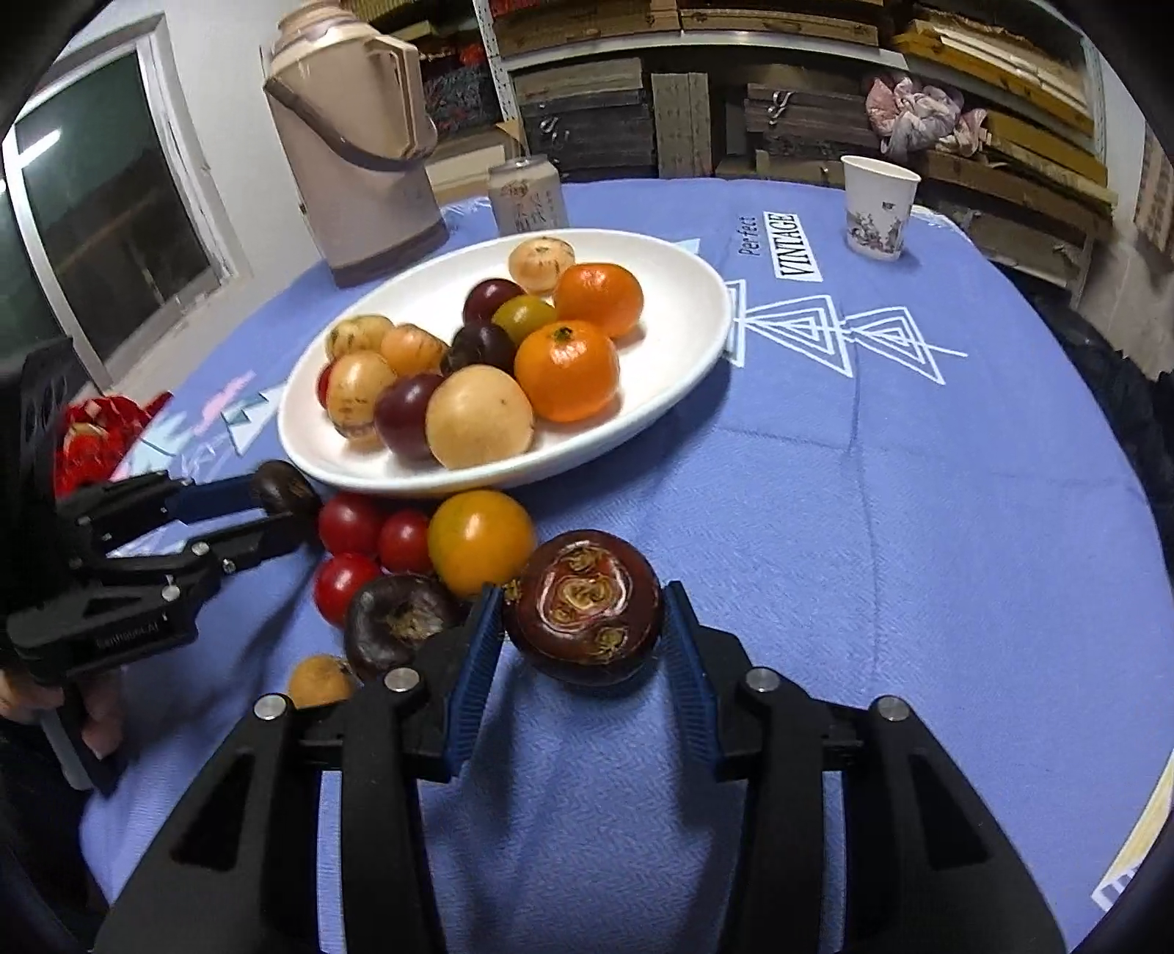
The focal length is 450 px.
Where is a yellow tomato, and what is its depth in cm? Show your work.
Pixel: (481, 543)
Edge pixels: (430, 559), (530, 520)
Size in the image = √((530 − 430)² + (559 − 520)²) = 107 px
Physical size ≈ 3.5 cm
Depth = focal length × physical size / size in the image = 450 × 3.5 / 107 = 14.7 cm
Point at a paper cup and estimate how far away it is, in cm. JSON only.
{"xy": [877, 209], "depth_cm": 25.6}
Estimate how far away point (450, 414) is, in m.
0.159
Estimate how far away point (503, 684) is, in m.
0.135
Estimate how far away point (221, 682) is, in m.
0.144
